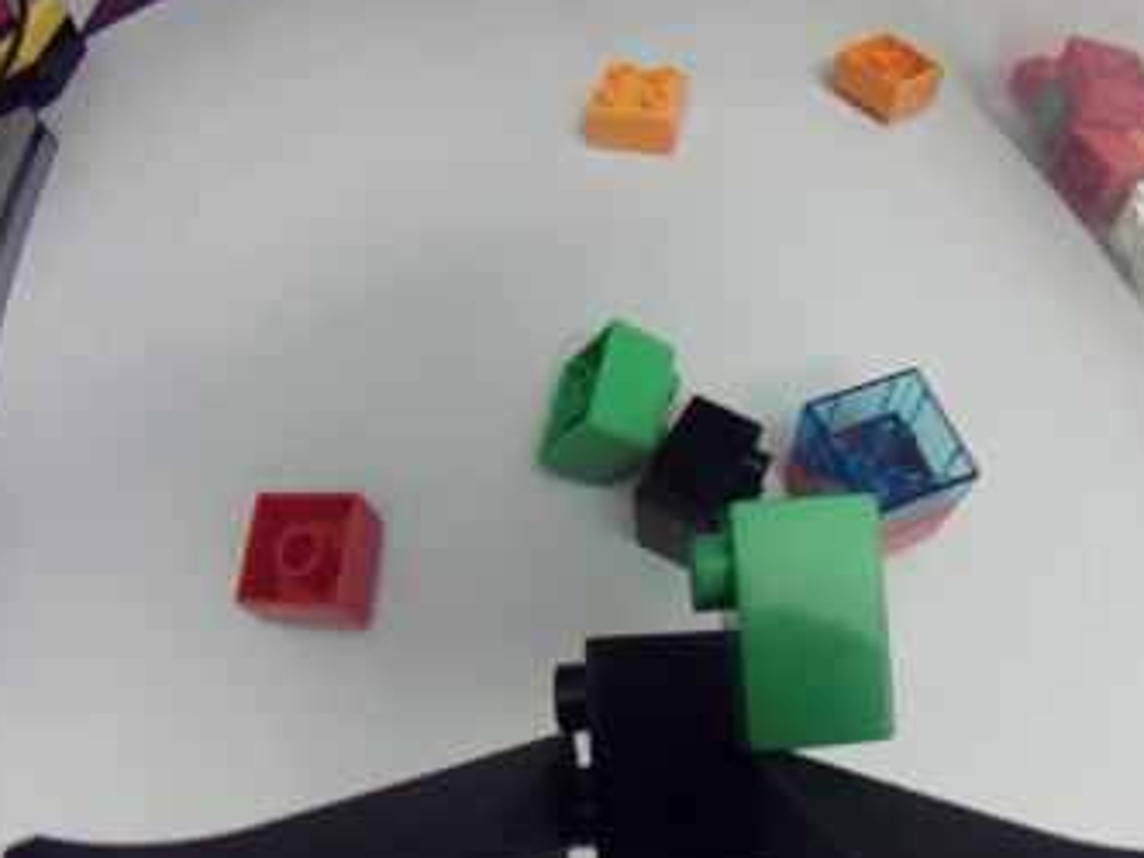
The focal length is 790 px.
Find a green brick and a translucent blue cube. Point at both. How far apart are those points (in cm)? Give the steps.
Green brick: at (615, 380), depth ≈ 18.8 cm
Translucent blue cube: at (876, 435), depth ≈ 17.9 cm
Difference in the image plane ≈ 6.4 cm
Depth difference = 18.8 - 17.9 = 0.9 cm
Total distance = √(difference in the image plane² + depth difference²) = √(6.4² + 0.9²) = 6.5 cm
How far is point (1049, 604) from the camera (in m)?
0.20
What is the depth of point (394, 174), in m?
0.27
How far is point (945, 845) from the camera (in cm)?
5.7
